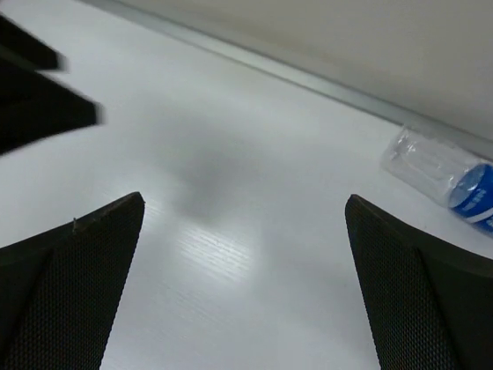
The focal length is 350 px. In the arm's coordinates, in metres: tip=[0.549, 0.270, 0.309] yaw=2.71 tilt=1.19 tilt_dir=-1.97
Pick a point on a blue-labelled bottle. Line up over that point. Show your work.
Blue-labelled bottle: at (487, 197)
Spot straight below the gripper: (274, 245)
Gap right in the picture ≈ 0.231 m
Gap up in the picture ≈ 0.044 m
Picture right, in the arm's axes = (cos(yaw), sin(yaw)) = (cos(2.71), sin(2.71)) = (-0.908, 0.418)
Picture up, in the arm's axes = (-sin(yaw), cos(yaw)) = (-0.418, -0.908)
Move = gap right × picture right + gap up × picture up = 0.231 × (-0.908, 0.418) + 0.044 × (-0.418, -0.908) = (-0.228, 0.057) m
Goal = tip + move = (0.549, 0.270) + (-0.228, 0.057) = (0.321, 0.327) m
Distance to move = √((-0.228)² + 0.057²) = 0.235 m
Lined up before moving (within 0.02 m)? 0.235 ≥ 0.02, so no
